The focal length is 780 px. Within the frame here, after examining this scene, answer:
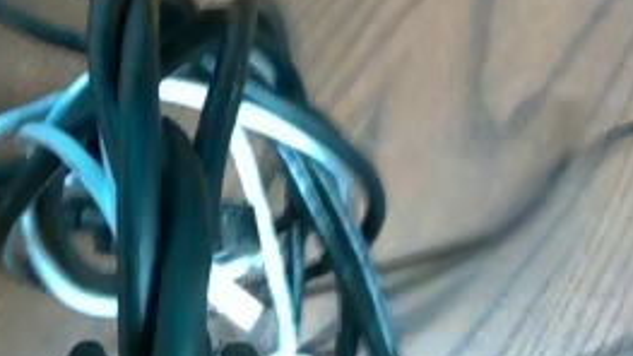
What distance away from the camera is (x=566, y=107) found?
36.2 cm

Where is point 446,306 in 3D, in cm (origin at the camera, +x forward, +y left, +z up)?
(32.9, -4.9, -5.0)

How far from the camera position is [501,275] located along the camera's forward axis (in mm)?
338

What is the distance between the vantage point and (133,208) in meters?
0.087

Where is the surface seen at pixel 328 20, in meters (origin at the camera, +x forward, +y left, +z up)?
(0.341, -0.004, 0.068)

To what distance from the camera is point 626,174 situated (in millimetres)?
362

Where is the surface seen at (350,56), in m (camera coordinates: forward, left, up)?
(0.340, -0.013, 0.052)

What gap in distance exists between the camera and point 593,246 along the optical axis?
0.351 m

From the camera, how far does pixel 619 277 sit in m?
0.351

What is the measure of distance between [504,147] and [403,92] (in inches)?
1.90

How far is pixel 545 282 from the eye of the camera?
13.46 inches

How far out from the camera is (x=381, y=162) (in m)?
0.335

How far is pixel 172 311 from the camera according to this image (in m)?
0.083
